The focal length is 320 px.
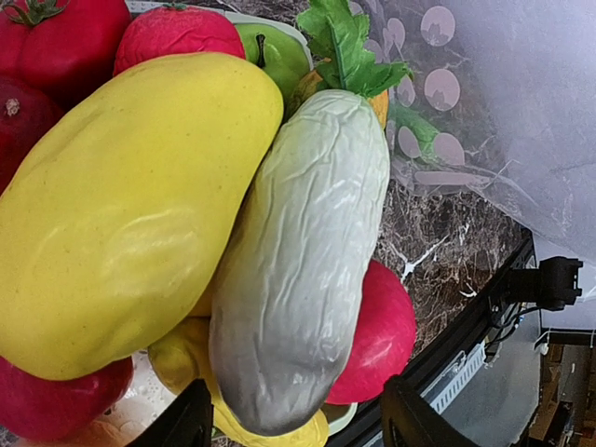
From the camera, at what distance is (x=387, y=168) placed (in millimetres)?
114

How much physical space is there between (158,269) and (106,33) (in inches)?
4.59

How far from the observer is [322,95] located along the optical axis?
109 mm

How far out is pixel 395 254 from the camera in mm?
349

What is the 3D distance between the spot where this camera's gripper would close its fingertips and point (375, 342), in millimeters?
46

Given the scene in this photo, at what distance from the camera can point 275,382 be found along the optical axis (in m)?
0.086

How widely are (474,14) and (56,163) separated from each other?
192 mm

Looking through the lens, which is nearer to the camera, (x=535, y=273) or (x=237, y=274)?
(x=237, y=274)

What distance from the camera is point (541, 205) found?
149 millimetres

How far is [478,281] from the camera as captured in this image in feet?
1.464

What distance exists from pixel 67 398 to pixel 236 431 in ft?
0.251

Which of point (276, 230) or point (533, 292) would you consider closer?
point (276, 230)

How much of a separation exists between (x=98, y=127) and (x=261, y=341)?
0.071 metres

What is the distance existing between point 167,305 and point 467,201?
49.5 cm

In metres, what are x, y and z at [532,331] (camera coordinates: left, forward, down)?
(-0.582, 0.584, 0.257)

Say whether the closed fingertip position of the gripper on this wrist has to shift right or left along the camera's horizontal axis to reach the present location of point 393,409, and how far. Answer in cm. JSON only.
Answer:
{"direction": "right", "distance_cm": 2.5}

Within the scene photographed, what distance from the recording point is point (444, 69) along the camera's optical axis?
0.161 metres

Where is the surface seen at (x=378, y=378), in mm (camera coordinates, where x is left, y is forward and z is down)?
(-39, 127, 68)

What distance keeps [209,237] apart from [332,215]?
39 millimetres

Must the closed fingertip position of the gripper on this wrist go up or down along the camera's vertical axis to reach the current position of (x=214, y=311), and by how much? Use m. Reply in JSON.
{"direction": "up", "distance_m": 0.027}

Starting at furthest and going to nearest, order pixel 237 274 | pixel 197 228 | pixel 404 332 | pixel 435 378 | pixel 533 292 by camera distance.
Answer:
pixel 533 292 > pixel 435 378 > pixel 404 332 > pixel 237 274 > pixel 197 228

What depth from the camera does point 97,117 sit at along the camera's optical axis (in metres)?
0.063

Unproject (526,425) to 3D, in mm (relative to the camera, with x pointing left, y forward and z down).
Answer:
(-652, 587, 551)

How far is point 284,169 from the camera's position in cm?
9.8

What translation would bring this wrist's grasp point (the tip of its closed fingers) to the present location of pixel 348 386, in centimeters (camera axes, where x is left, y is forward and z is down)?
(-2.3, 3.4, 1.6)

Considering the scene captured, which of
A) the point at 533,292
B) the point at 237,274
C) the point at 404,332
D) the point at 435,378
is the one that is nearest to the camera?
the point at 237,274
